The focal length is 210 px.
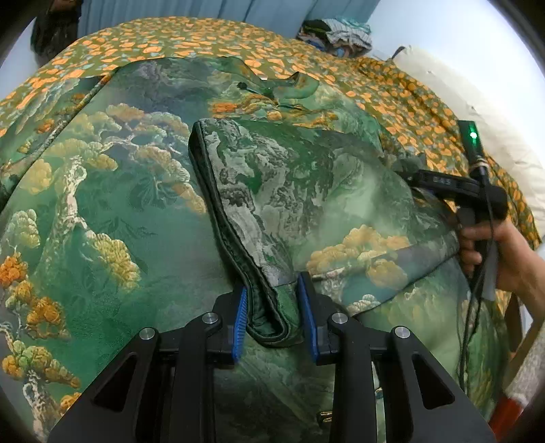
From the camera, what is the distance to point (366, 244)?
4.59 inches

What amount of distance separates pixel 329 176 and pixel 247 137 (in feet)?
0.184

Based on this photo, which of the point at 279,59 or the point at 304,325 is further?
the point at 279,59

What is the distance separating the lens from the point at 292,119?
195 mm

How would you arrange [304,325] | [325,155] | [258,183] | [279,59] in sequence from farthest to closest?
[279,59]
[325,155]
[258,183]
[304,325]

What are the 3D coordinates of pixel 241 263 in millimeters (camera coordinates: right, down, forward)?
(-12, 16, 91)

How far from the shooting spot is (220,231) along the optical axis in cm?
9.6

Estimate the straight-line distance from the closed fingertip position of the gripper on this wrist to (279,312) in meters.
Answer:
0.048

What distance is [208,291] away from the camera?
0.081m

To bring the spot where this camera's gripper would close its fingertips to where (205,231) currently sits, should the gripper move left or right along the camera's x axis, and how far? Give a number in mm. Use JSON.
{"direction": "left", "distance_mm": 30}

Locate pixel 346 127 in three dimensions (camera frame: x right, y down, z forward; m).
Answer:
(0.094, -0.120, 0.224)

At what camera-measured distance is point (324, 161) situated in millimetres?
130

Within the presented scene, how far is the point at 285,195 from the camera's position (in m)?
0.110

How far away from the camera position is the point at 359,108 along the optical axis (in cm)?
29.2

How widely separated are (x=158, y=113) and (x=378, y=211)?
0.177m

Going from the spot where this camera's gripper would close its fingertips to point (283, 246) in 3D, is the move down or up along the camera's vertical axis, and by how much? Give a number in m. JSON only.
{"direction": "up", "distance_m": 0.025}

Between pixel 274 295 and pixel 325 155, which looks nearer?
pixel 274 295

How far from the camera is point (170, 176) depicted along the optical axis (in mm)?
104

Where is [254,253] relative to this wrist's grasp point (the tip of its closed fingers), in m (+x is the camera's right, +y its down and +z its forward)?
(-0.006, -0.023, -0.041)

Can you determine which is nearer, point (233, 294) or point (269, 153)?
point (233, 294)

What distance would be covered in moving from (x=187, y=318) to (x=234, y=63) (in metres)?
0.277

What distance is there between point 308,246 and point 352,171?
0.069 meters

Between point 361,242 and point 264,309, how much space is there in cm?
6.8

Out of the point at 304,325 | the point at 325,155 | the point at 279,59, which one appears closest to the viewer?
the point at 304,325

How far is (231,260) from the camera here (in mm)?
93

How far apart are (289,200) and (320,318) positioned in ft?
0.200

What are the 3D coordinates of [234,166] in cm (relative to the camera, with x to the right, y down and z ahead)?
(-1.8, -3.0, 10.2)
